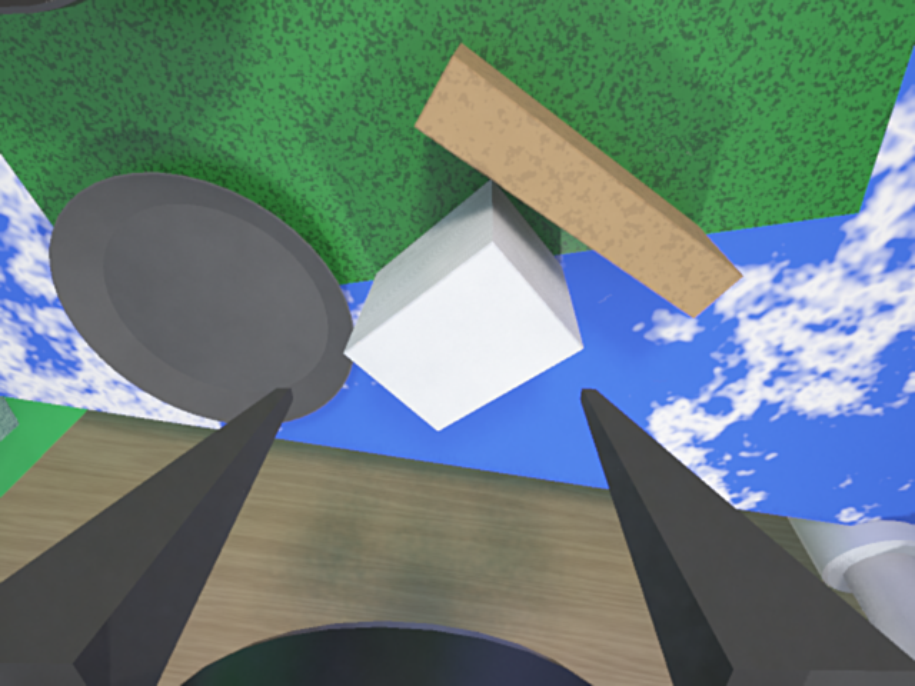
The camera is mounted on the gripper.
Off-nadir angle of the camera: 37°
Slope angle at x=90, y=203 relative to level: 35°
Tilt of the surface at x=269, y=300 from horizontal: 0°
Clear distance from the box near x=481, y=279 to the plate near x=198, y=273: 0.7 inches
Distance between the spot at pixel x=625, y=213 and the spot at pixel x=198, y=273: 10.0 inches
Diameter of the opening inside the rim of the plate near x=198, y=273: 7.3 inches
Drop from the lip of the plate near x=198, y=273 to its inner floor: 0.5 inches
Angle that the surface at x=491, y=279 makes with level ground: 0°
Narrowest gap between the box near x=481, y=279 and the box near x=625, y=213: 0.5 inches
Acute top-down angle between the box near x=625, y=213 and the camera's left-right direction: 33°
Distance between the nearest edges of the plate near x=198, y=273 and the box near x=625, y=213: 3.9 inches
